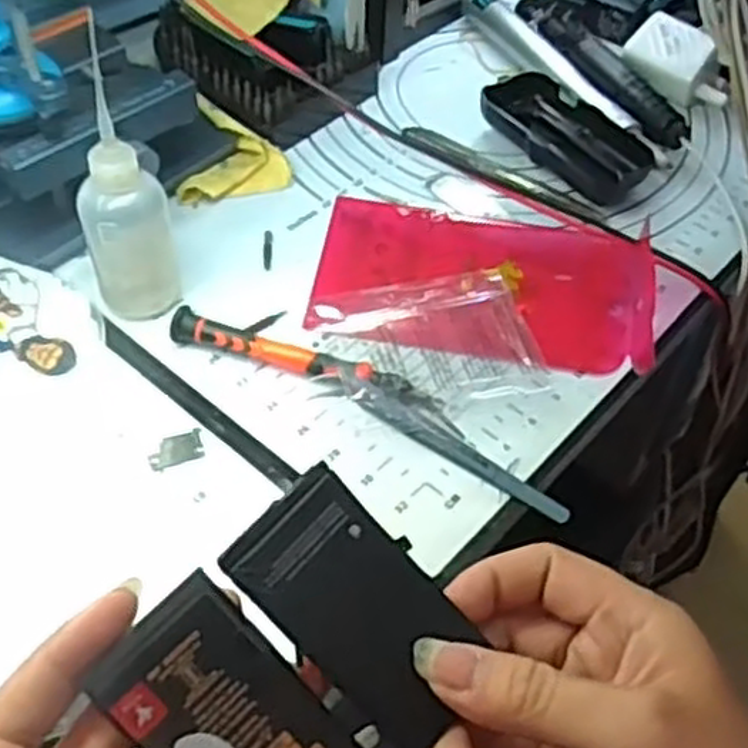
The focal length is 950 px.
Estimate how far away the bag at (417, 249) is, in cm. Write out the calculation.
Endpoints: (320, 256), (655, 313)
Actual size ≈ 17.5 cm
Apparent size = √((655 - 320)² + (313 - 256)²) = 340 px
Depth = focal length · actual size / apparent size = 950 · 17.5 / 340 = 48.9 cm
